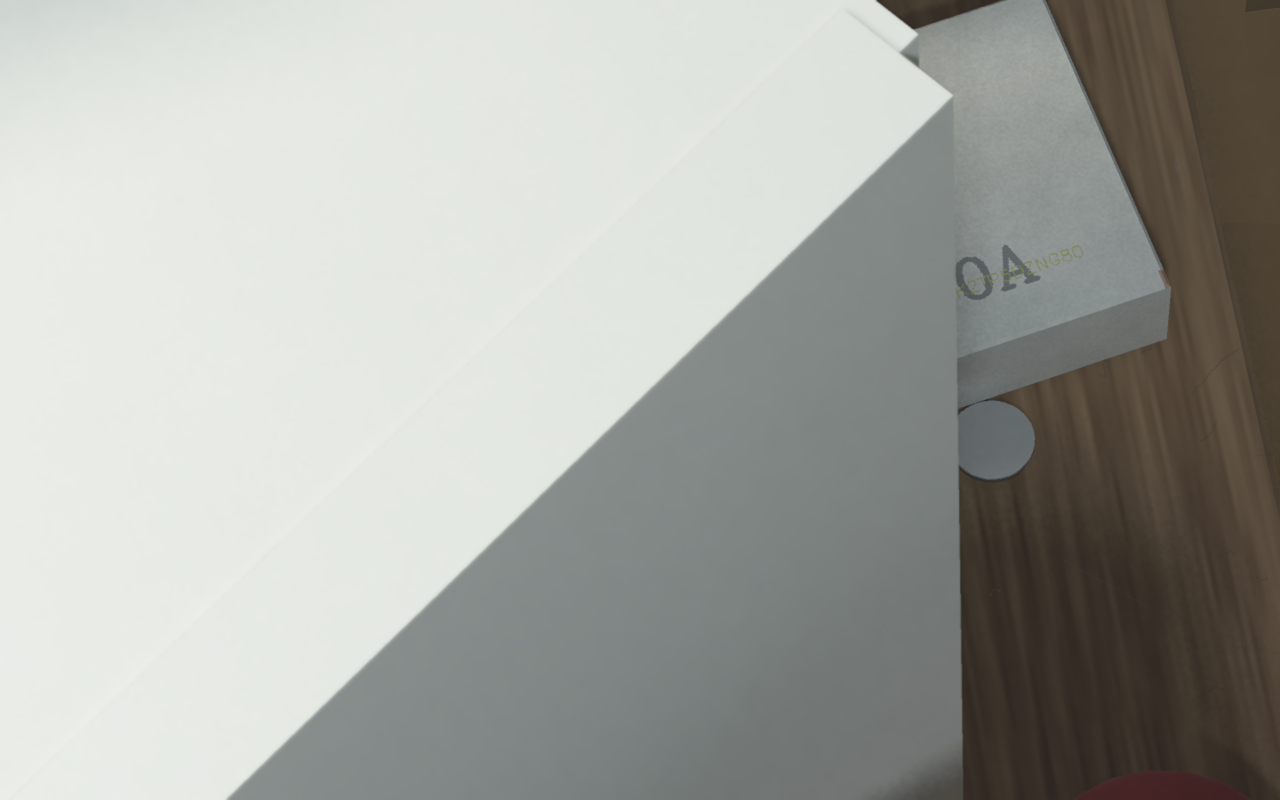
The distance separating the spot at pixel <970, 168> and the coin at <994, 441> is roughly 2.4 in.
The distance separating the spot at pixel <969, 213> and the spot at pixel <584, 91> is roughly 18.2 in.
The distance separating the spot at pixel <383, 209> and the spot at pixel <1241, 266> is roughly 51.9 in.
The distance separating the spot at pixel <2, 16> and the spot at pixel <85, 257> is roughly 1.4 in.
Comparing the coin at <994, 441> and the spot at pixel <2, 16>, the smaller distance from the camera belongs to the spot at pixel <2, 16>.
The scene depth at the spot at pixel <969, 213> is 37.4 in.
The z-distance from the camera to the spot at pixel <584, 91> is 19.4 in.
